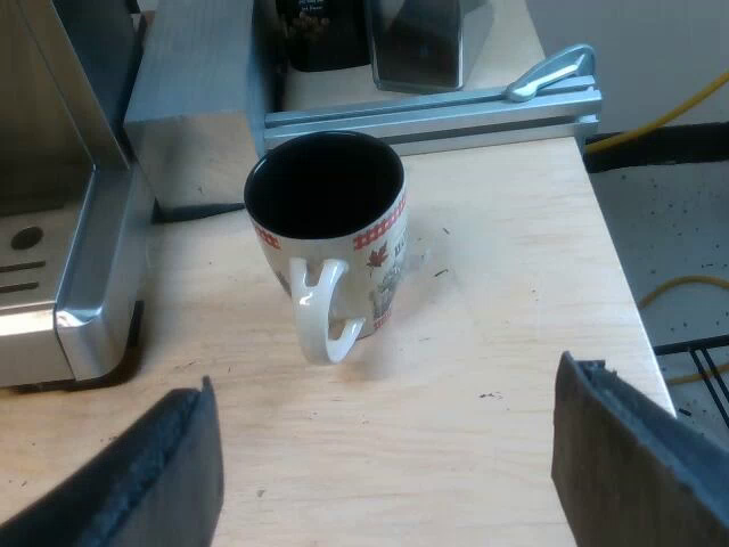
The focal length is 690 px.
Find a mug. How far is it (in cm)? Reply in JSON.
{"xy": [325, 194], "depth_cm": 41.7}
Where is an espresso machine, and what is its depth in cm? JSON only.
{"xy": [76, 199], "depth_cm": 45.1}
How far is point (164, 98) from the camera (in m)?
0.47
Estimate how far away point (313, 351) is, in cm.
35.3
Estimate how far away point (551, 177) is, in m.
0.51
